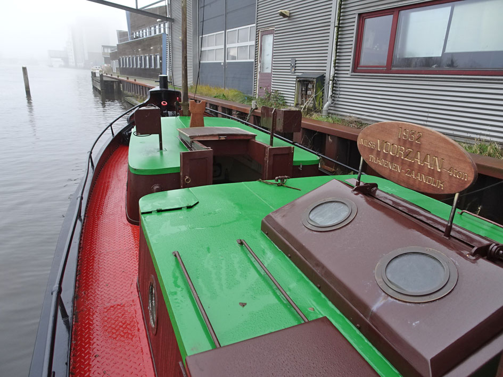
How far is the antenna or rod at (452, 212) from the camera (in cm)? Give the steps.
Endpoints: (457, 192), (446, 236)
Real size ≈ 19.2 cm
Apparent size = √((457 − 446)² + (236 − 192)²) = 45 px
Focal length ≈ 350 px
Depth = focal length × real size ÷ apparent size = 350 × 19.2 ÷ 45 = 149.3 cm
